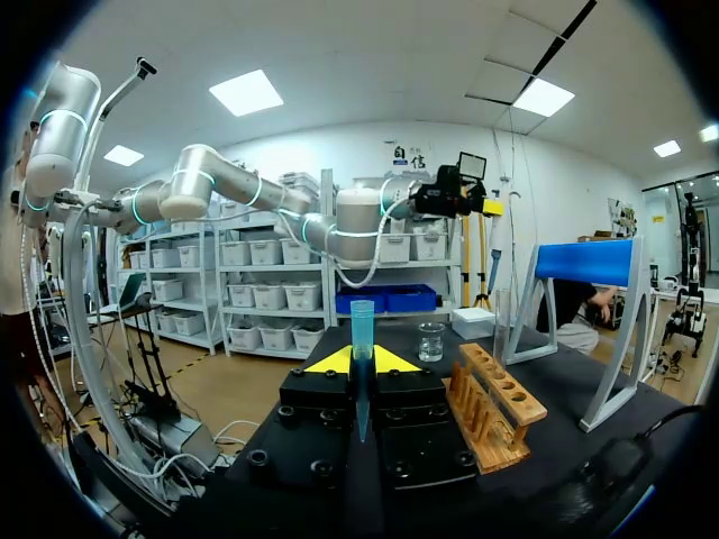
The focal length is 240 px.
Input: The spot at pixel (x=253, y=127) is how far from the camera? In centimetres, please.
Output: 232.8 centimetres
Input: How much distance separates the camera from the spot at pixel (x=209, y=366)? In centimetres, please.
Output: 180.5 centimetres
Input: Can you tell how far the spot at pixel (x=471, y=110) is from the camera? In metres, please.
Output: 2.094 metres
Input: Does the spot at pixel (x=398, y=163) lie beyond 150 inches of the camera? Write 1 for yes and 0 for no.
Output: 0
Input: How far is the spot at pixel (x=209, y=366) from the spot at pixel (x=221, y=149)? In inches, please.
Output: 109.3 inches
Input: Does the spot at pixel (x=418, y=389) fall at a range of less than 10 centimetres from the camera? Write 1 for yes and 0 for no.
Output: 1
